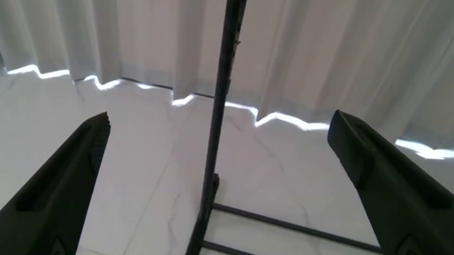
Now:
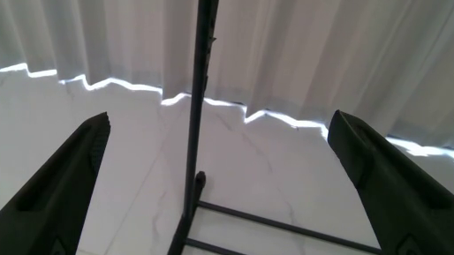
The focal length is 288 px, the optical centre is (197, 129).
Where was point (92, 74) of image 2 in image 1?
[104, 74]
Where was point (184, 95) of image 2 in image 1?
[194, 96]
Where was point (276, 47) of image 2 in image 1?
[288, 49]
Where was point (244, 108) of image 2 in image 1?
[255, 110]
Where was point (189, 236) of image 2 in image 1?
[205, 239]
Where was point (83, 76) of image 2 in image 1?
[94, 76]
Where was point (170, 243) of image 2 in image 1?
[186, 246]
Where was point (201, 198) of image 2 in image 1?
[216, 201]
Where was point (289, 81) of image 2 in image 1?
[300, 83]
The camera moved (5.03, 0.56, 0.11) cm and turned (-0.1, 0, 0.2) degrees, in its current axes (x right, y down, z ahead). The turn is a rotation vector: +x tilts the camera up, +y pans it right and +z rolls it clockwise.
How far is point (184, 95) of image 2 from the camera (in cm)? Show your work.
In image 1: (194, 96)
Lens distortion: small
Without the rotation = (194, 96) rotated by (0.1, 0, -0.2) degrees = (194, 96)
Disparity in x = 194 - 184 = 10 px
Pixels from centre = 194 - 197 = -3 px
Depth = (focal length * move right - pixels from centre * move ahead) / disparity = (288 * 5.03 - (-3) * 0.11) / 10 = (1448.64 - (-0.33)) / 10 = 1448.97 / 10 = 144.9 cm
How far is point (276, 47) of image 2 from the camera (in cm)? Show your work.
In image 1: (288, 49)
Lens distortion: small
Without the rotation = (288, 49) rotated by (0.1, 0, -0.2) degrees = (288, 48)
Disparity in x = 288 - 276 = 12 px
Pixels from centre = 288 - 197 = 91 px
Depth = (focal length * move right - pixels from centre * move ahead) / disparity = (288 * 5.03 - 91 * 0.11) / 12 = (1448.64 - 10.01) / 12 = 1438.63 / 12 = 119.9 cm
